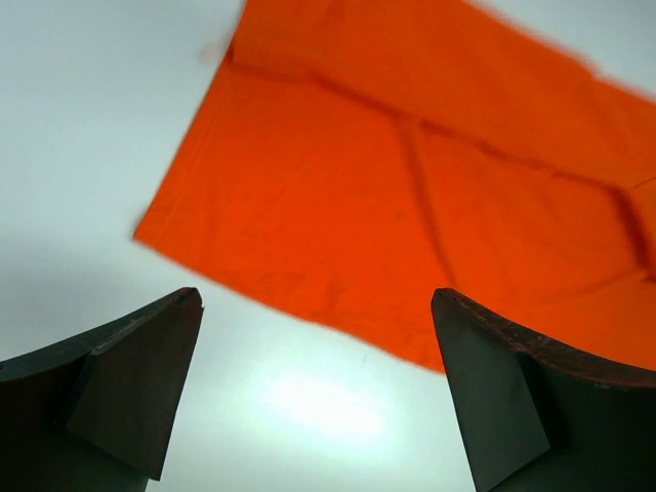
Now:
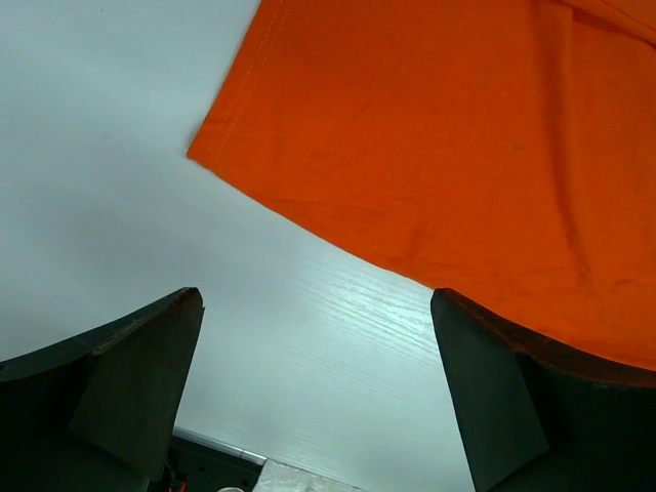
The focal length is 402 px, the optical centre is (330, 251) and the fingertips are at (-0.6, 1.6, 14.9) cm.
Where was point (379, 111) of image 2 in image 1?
[292, 194]
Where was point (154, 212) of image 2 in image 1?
[101, 290]
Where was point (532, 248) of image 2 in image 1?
[424, 293]
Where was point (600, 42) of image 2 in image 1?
[441, 141]
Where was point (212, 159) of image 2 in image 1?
[156, 239]
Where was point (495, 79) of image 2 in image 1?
[375, 167]
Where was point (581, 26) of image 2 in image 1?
[427, 131]
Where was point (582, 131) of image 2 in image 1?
[442, 201]
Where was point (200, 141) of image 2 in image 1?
[145, 225]
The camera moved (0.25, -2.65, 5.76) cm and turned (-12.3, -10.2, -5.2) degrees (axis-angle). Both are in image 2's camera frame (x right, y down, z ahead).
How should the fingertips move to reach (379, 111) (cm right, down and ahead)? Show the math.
In image 1: (292, 194)
Lens distortion: small, but the shift is too small to rely on once the turn is undone
Depth by eye: about 25.9 cm
Right of the camera = (x - centre x) * depth / focal length = (379 - 330) * 25.9 / 402 = 3.2 cm
Down from the camera = (y - centre y) * depth / focal length = (111 - 251) * 25.9 / 402 = -9.0 cm
Offset = (right, down, depth) - fingertips = (3.2, -9.0, 25.9) - (-0.6, 1.6, 14.9) = (3.8, -10.6, 11.0) cm
Between the fingers? no
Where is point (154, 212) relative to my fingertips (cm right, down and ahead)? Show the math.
In image 1: (101, 290)
Lens distortion: small
Corrected for the turn = (101, 290) rotated by (12.3, 10.2, 5.2) degrees = (188, 187)
Shift in x = 188 - 154 = 34 px
Pixels from centre = 188 - 330 = -142 px
Depth = (focal length * move right - pixels from centre * move ahead) / shift = (402 * 0.25 - (-142) * 5.76) / 34 = (100.5 - (-817.92)) / 34 = 918.42 / 34 = 27.0 cm
Right of the camera = (x - centre x) * depth / focal length = (154 - 330) * 27.0 / 402 = -11.8 cm
Down from the camera = (y - centre y) * depth / focal length = (212 - 251) * 27.0 / 402 = -2.6 cm
Offset = (right, down, depth) - fingertips = (-11.8, -2.6, 27.0) - (-0.6, 1.6, 14.9) = (-11.2, -4.2, 12.1) cm
Between the fingers? no
